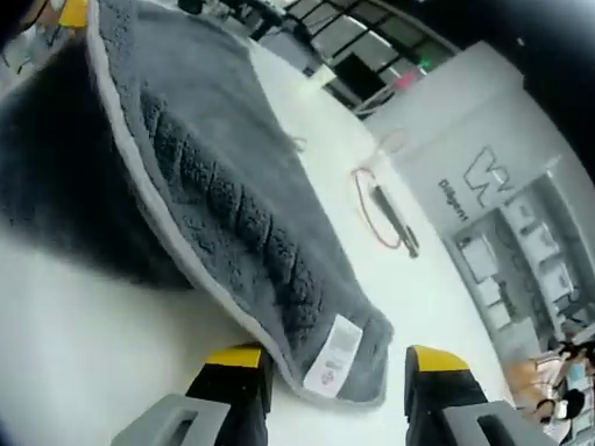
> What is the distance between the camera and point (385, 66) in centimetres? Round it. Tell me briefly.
Maybe 272cm.
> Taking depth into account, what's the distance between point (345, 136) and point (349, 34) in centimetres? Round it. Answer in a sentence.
I'd say 365cm.
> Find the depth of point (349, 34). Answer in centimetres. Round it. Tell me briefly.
Approximately 296cm.
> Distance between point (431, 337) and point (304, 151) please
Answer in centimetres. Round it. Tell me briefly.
Around 34cm, point to point.
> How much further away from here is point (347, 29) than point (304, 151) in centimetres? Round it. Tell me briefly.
262cm behind.
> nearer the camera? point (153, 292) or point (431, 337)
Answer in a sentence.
Point (153, 292) is closer.
